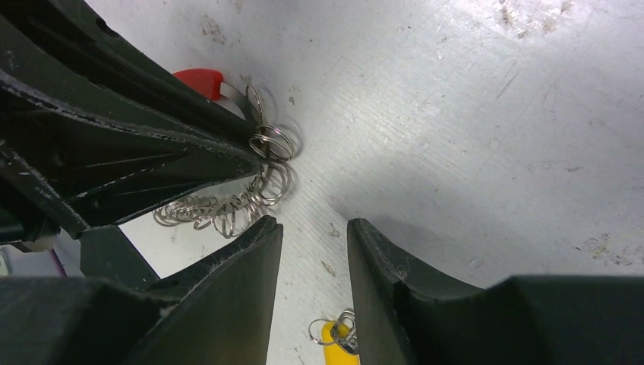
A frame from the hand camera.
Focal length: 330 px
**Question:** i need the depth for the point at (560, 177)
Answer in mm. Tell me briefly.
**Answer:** The distance from the camera to the point at (560, 177) is 113 millimeters.

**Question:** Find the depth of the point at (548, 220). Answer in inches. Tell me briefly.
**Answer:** Relative to the camera, the point at (548, 220) sits at a depth of 4.7 inches.

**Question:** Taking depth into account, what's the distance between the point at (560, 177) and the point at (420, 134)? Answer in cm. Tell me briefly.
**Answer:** The 3D distance between the point at (560, 177) and the point at (420, 134) comes to 5.1 centimeters.

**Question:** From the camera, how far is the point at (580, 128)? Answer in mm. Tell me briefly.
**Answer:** The range from the camera to the point at (580, 128) is 107 millimeters.

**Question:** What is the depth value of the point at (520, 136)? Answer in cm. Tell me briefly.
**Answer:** Measured from the camera, the point at (520, 136) is 11.6 centimeters away.

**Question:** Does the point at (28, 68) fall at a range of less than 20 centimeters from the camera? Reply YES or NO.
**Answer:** YES

